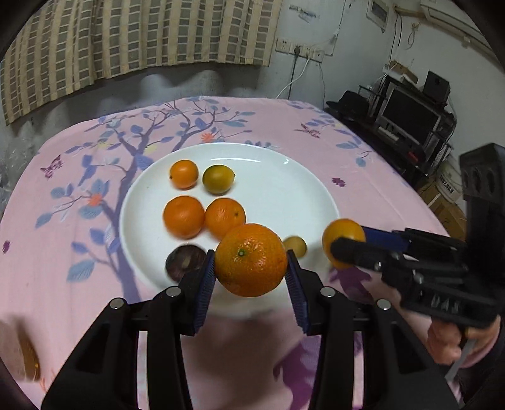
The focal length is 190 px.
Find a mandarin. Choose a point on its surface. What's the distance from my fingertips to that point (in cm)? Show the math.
Where the fingertips would meet: pixel (249, 258), depth ≈ 13.1 cm
Mandarin: pixel (225, 214), depth ≈ 19.1 cm
Ahead = object depth - fingertip depth = 19.1 - 13.1 = 6.0 cm
Right of the fingertips ≈ -2.4 cm
Down from the fingertips ≈ -2.8 cm
Straight-line distance = sqrt(ahead^2 + right^2 + down^2) = sqrt(6.0^2 + (-2.4)^2 + (-2.8)^2) = 7.0 cm
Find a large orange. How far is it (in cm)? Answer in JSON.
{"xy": [251, 259], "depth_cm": 10.0}
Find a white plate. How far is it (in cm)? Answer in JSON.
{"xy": [279, 194], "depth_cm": 27.1}
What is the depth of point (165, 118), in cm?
38.3
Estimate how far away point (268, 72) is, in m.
0.870
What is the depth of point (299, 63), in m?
0.870
